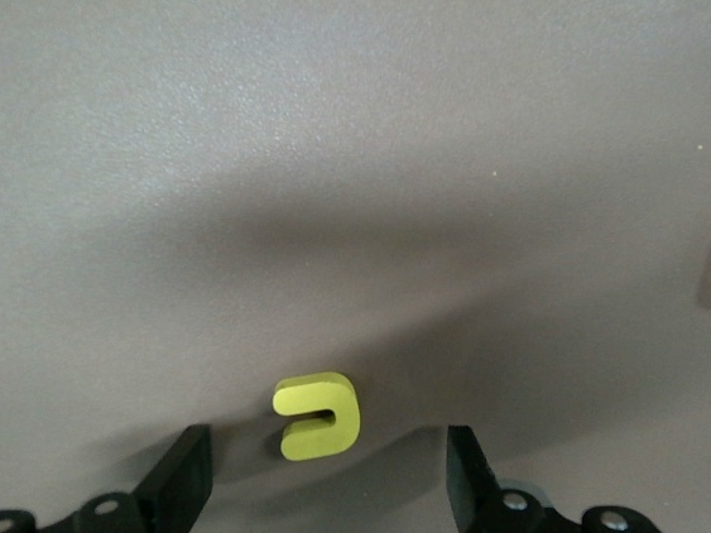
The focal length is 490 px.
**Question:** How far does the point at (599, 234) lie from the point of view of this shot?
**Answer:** Its depth is about 0.148 meters.

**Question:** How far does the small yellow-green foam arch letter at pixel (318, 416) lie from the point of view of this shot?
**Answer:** Its depth is about 0.151 meters.

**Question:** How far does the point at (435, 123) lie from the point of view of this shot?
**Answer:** Its depth is about 0.138 meters.

